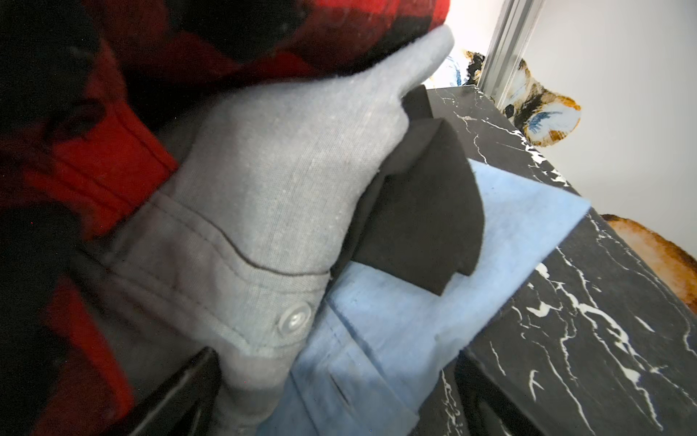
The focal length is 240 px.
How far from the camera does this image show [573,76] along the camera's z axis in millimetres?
287

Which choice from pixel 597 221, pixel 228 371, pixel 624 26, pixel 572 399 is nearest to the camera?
pixel 228 371

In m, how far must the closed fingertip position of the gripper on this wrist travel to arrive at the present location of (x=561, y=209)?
0.115

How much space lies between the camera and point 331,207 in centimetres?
8.5

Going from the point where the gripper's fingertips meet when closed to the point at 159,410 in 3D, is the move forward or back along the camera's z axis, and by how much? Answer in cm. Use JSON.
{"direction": "back", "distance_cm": 3.5}

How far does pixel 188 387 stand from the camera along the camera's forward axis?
0.225 ft

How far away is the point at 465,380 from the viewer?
3.09 inches

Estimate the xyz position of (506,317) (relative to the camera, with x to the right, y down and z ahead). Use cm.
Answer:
(11.8, 6.3, 17.0)

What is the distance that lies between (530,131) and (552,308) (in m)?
0.287

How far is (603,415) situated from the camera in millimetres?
135

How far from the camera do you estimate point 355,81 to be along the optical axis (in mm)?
87

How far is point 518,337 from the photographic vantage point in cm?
16.2

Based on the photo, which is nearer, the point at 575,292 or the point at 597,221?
the point at 575,292

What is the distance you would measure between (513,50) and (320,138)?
1.427ft

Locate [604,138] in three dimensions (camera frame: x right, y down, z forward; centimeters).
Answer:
(28.6, -8.3, 26.0)

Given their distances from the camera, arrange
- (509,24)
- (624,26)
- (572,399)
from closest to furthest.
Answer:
1. (572,399)
2. (624,26)
3. (509,24)

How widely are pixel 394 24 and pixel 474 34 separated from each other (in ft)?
1.265

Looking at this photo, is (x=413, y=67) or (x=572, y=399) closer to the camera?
(x=413, y=67)

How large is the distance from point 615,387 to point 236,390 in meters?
0.210

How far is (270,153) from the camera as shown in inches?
3.12

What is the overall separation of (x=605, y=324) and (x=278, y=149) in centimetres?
23.3

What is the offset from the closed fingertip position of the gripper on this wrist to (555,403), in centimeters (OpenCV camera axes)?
(12.4, 4.7, 4.4)

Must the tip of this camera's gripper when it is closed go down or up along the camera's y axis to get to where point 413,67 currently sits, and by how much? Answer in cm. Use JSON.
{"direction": "up", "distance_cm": 10.6}

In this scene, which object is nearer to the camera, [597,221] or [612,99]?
[597,221]

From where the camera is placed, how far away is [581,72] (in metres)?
0.279

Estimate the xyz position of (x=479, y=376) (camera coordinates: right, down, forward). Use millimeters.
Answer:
(43, 44, 74)

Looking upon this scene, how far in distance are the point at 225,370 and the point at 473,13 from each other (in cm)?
48.2
